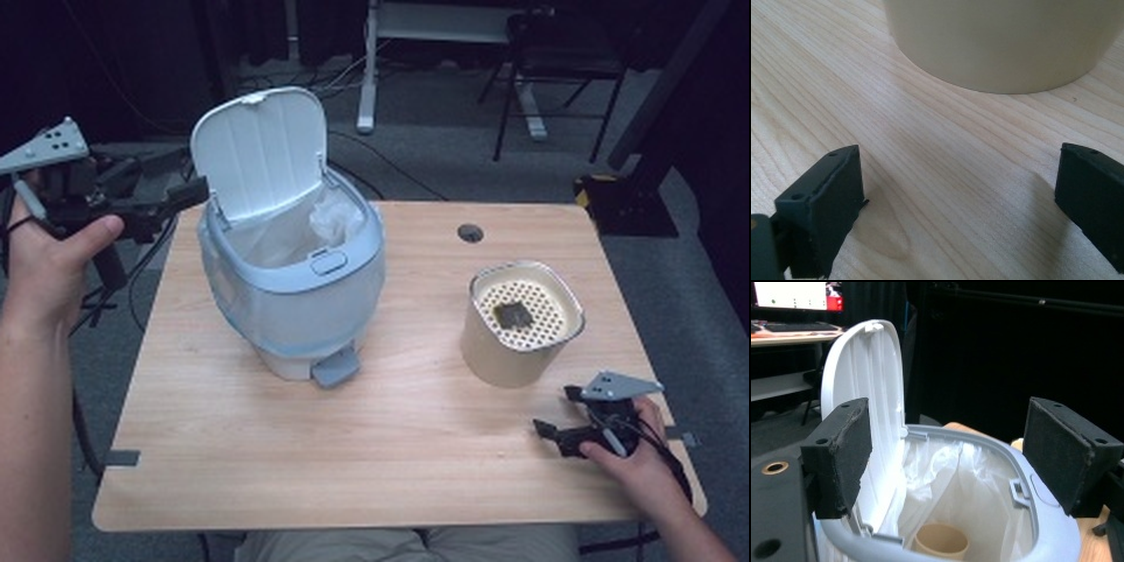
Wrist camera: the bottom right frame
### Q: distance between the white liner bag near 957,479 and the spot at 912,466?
5.8 centimetres

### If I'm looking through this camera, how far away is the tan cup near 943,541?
33.9 centimetres

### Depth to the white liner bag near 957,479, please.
31.2 centimetres

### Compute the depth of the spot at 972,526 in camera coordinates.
32.7 centimetres

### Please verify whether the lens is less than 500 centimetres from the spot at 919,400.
Yes

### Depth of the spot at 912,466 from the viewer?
30.9 centimetres

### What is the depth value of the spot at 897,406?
28.1 centimetres

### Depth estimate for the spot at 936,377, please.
171.6 centimetres

